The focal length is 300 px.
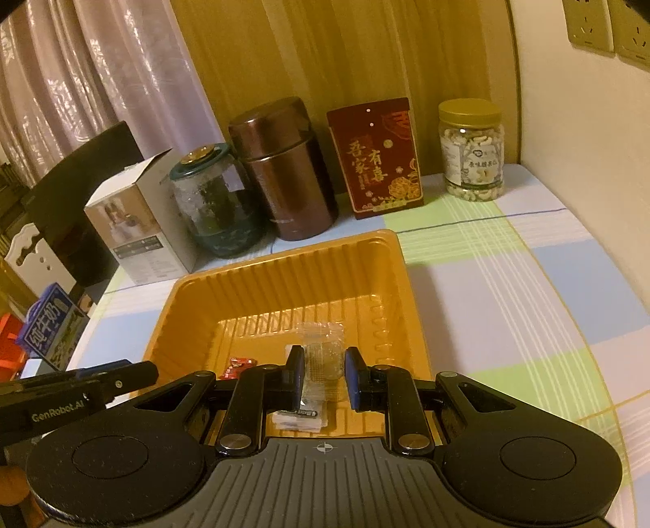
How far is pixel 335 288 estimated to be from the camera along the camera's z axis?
0.331m

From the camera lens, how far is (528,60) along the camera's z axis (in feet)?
0.967

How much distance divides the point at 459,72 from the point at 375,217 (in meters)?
0.275

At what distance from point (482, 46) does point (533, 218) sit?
27.9 centimetres

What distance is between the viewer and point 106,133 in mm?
596

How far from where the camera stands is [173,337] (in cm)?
30.4

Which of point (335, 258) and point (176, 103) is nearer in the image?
point (335, 258)

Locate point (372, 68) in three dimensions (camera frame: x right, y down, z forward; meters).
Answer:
(0.068, -0.308, 0.360)

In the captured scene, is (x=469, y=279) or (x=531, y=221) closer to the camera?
(x=469, y=279)

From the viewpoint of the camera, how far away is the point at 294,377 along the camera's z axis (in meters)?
0.095

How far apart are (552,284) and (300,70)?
43.1 cm

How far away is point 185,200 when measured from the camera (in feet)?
1.279

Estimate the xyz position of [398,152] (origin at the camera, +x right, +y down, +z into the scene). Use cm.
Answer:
(9.4, -16.8, 36.4)

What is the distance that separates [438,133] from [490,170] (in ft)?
0.387

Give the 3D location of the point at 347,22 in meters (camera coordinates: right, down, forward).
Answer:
(0.030, -0.360, 0.309)

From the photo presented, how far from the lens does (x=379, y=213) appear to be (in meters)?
0.430

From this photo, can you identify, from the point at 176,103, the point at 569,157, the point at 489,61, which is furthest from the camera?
the point at 176,103

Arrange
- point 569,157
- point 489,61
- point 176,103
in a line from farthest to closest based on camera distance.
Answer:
point 176,103 → point 489,61 → point 569,157

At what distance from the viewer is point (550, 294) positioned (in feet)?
0.853

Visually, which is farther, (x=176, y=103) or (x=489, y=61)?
(x=176, y=103)

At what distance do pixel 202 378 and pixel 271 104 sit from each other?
39.4cm

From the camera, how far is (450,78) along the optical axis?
1.185ft

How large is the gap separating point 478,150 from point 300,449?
414 millimetres
